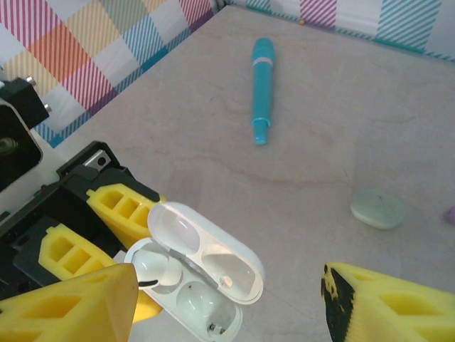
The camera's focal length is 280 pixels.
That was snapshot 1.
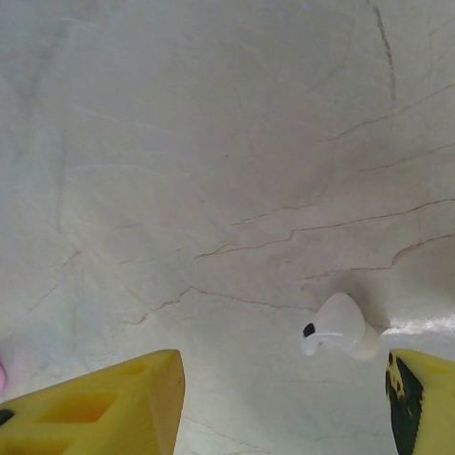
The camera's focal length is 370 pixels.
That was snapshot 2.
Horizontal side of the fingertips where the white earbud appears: right
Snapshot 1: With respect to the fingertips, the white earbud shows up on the left side of the frame.
